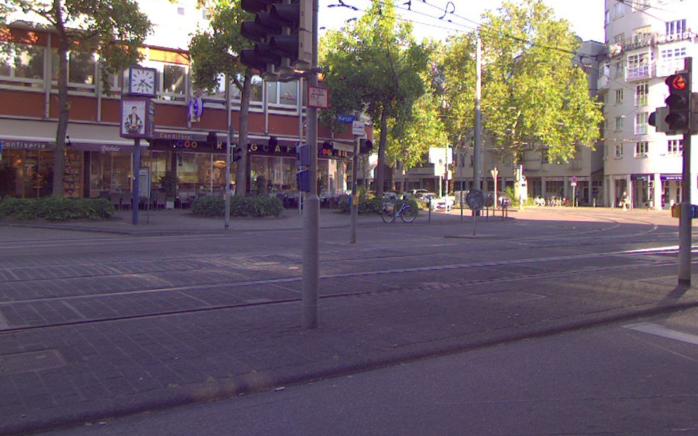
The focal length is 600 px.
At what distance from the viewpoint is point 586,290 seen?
315 inches

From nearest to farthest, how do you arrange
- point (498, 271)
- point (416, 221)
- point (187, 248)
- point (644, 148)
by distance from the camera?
1. point (498, 271)
2. point (187, 248)
3. point (416, 221)
4. point (644, 148)

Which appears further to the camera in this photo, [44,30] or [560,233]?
[44,30]

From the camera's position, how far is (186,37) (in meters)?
24.5

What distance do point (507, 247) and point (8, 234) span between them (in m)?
13.0

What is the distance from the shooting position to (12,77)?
966 inches

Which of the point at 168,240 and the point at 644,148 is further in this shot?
the point at 644,148

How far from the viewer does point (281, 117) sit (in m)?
32.9

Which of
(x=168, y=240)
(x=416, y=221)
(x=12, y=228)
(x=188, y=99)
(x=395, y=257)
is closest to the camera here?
(x=395, y=257)

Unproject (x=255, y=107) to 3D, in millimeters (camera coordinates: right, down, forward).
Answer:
(-5111, -5801, 31811)

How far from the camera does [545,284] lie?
8.33 meters

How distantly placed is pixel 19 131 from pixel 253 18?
21.4 meters

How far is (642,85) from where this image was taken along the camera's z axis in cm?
6468

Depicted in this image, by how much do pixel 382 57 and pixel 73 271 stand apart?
2477 centimetres

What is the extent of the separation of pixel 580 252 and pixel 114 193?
2185 centimetres

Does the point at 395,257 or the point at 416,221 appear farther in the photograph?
the point at 416,221

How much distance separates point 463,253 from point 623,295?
4.16 metres

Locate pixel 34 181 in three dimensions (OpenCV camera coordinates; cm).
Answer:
(-1514, -164, 2754)

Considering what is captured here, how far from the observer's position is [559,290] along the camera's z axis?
8031mm

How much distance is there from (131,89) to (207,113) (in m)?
9.80

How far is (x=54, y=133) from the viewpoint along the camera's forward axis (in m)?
22.1

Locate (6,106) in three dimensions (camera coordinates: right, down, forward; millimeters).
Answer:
(-14753, -4584, 24284)

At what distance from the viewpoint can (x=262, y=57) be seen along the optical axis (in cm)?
554
